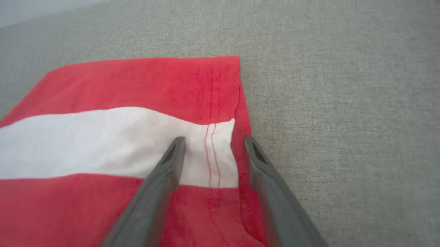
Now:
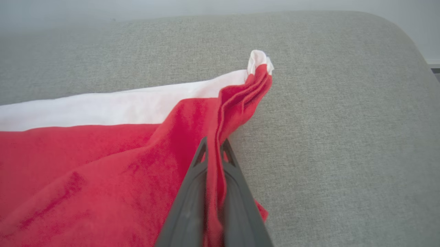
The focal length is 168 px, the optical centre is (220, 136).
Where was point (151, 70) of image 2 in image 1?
[259, 19]
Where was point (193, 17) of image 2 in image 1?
out of view
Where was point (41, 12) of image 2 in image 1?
out of view
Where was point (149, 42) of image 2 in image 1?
out of view
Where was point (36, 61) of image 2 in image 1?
[123, 21]
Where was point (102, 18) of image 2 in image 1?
out of view
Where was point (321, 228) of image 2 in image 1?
out of view
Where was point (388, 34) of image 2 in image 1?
out of view
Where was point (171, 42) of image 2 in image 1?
out of view
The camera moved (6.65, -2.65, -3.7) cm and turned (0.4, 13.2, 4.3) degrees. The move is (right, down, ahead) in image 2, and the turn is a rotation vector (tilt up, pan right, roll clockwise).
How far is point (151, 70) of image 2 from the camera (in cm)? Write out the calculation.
Match in image 1: (259, 19)
Lens distortion: small
Corrected for the turn = (259, 19) rotated by (-0.4, -13.2, -4.3) degrees = (211, 22)
Parallax in x = 211 − 151 = 60 px
Pixels from centre = 211 − 220 = -9 px
Depth = (focal length × move right − pixels from centre × move ahead) / parallax = (168 × 6.65 − (-9) × (-3.7)) / 60 = (1117.2 − 33.3) / 60 = 1083.9 / 60 = 18.1 cm
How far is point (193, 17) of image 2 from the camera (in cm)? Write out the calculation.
Match in image 1: out of view, so can't triangulate
Depth ≈ 21.2 cm
